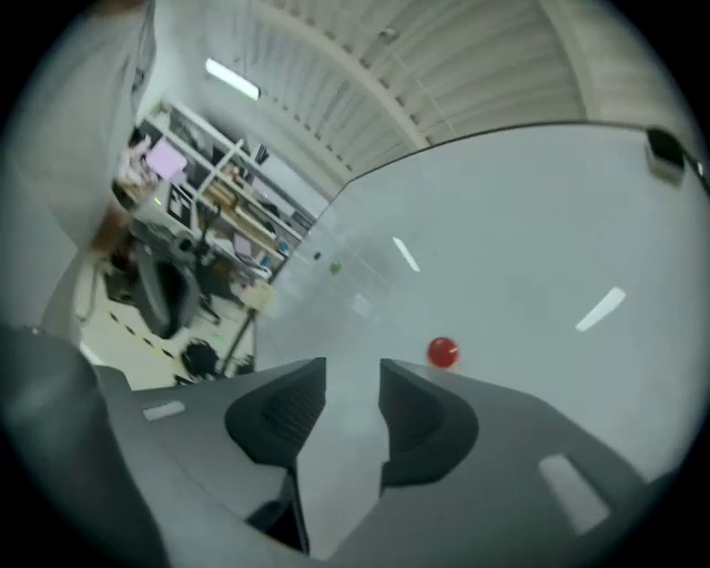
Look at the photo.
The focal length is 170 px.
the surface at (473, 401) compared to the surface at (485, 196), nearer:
The surface at (473, 401)
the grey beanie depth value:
Grey beanie not visible
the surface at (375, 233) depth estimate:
357 mm
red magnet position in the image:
(443, 353)
